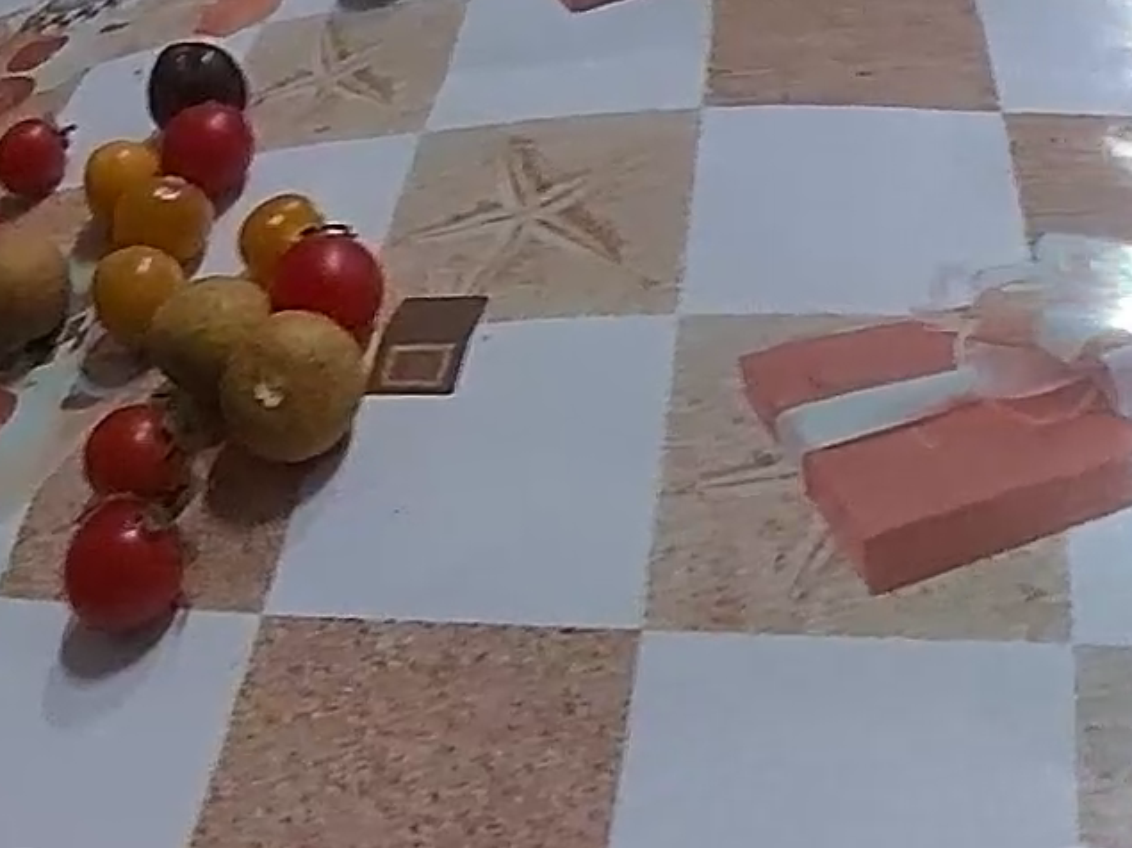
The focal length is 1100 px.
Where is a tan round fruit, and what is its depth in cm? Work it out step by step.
Location: (296, 371)
Edge pixels: (267, 458), (315, 314)
Size in the image = √((315 − 267)² + (458 − 314)²) = 152 px
Physical size ≈ 2.6 cm
Depth = focal length × physical size ÷ size in the image = 1100 × 2.6 ÷ 152 = 18.8 cm
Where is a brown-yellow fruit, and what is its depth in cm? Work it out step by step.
Location: (198, 330)
Edge pixels: (169, 377), (238, 277)
Size in the image = √((238 − 169)² + (377 − 277)²) = 121 px
Physical size ≈ 2.3 cm
Depth = focal length × physical size ÷ size in the image = 1100 × 2.3 ÷ 121 = 20.9 cm
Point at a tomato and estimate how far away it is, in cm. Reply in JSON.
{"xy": [118, 563], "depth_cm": 17.7}
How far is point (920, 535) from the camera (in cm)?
16.4
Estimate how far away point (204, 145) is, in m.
0.235
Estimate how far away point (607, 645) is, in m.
0.167
